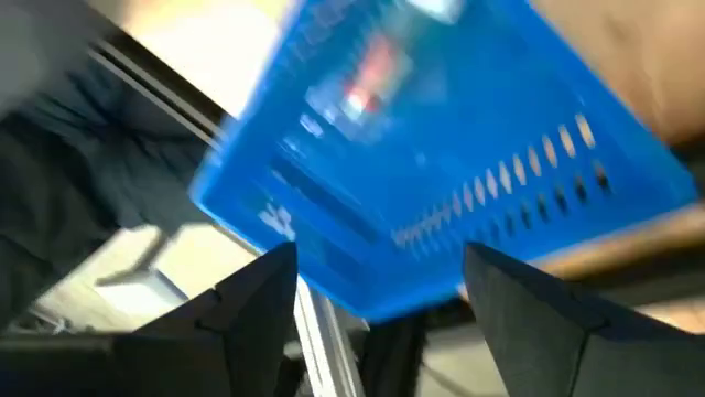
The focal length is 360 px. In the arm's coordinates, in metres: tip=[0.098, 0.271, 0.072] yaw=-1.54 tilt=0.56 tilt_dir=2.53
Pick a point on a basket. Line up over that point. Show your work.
Basket: at (442, 165)
Spot straight below the gripper: (436, 120)
Gap right in the image ≈ 0.007 m
Gap up in the image ≈ -0.024 m
Image right, in the arm's axes = (cos(yaw), sin(yaw)) = (cos(-1.54), sin(-1.54)) = (0.031, -1.000)
Image up, in the arm's axes = (-sin(yaw), cos(yaw)) = (1.000, 0.031)
Move = gap right × image right + gap up × image up = 0.007 × (0.031, -1.000) + (-0.024) × (1.000, 0.031) = (-0.024, -0.008) m
Target = tip + move = (0.098, 0.271) + (-0.024, -0.008) = (0.074, 0.263) m
Distance to move = √((-0.024)² + (-0.008)²) = 0.025 m
Already lined up (within 0.02 m)? 0.025 ≥ 0.02, so no
